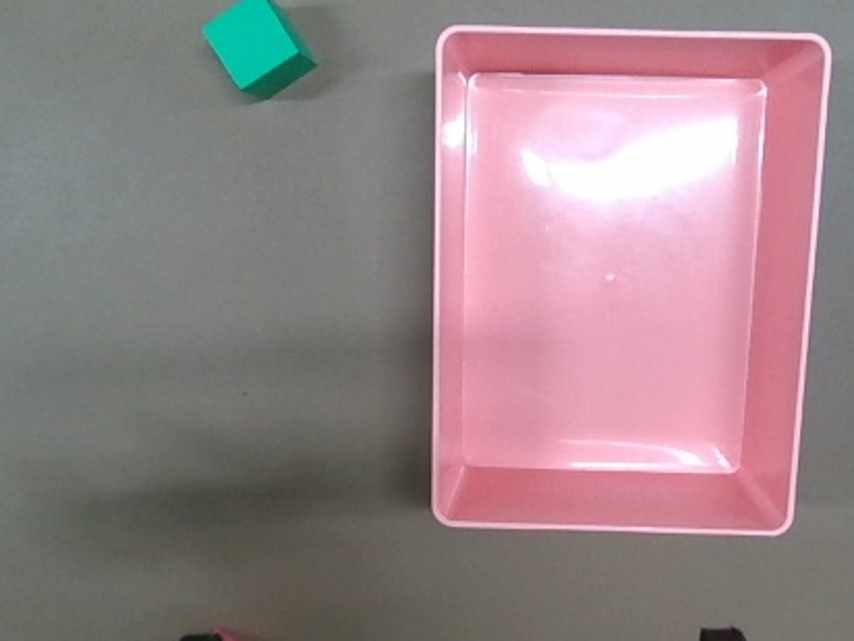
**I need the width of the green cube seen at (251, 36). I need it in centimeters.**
5.3 cm

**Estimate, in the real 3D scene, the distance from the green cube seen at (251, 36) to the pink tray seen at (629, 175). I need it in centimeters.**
28.0 cm

